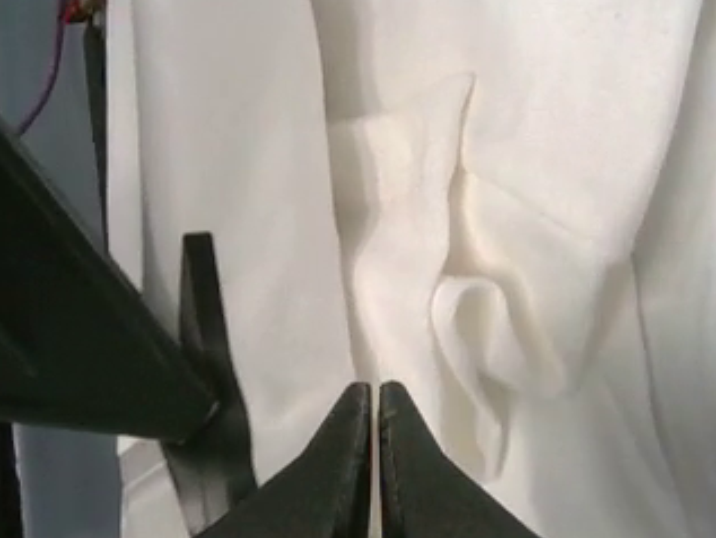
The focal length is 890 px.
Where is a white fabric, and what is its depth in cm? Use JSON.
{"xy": [229, 73], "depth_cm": 19.1}
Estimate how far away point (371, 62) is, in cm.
20.1
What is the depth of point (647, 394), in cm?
15.2
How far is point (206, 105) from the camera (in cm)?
18.8
